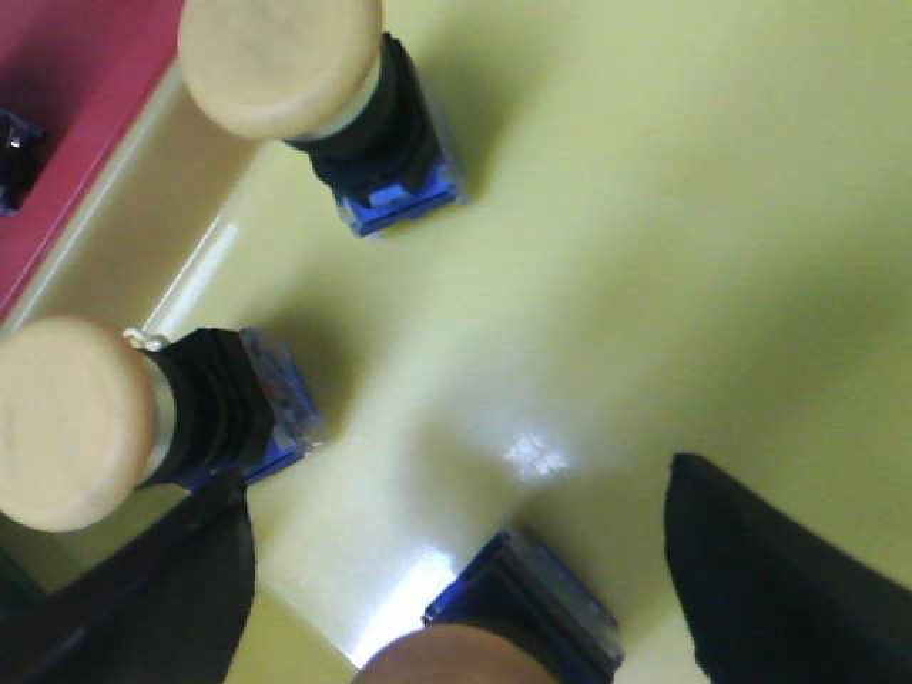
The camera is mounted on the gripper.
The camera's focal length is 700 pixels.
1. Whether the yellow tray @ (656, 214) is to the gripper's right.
Yes.
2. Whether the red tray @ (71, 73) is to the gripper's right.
No.
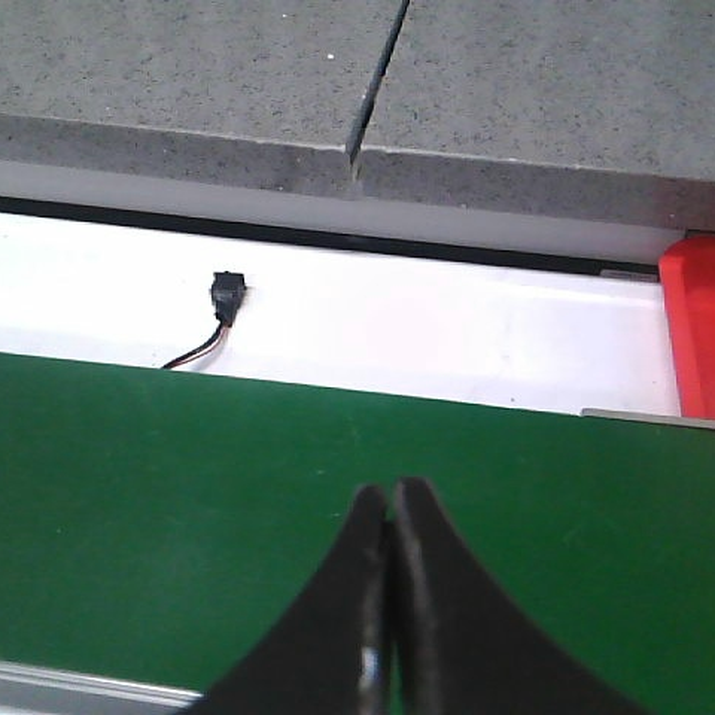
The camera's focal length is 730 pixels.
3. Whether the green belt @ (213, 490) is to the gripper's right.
No.
